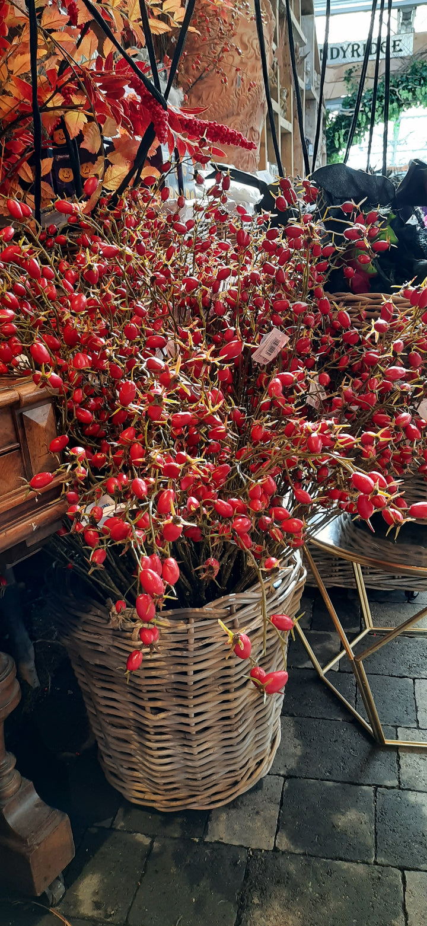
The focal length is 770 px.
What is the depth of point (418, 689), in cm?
208.0
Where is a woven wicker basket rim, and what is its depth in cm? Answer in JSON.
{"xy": [207, 609], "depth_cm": 144.0}
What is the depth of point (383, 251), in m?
1.907
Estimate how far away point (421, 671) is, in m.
2.152
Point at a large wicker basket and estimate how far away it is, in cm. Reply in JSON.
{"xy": [181, 695], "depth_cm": 152.7}
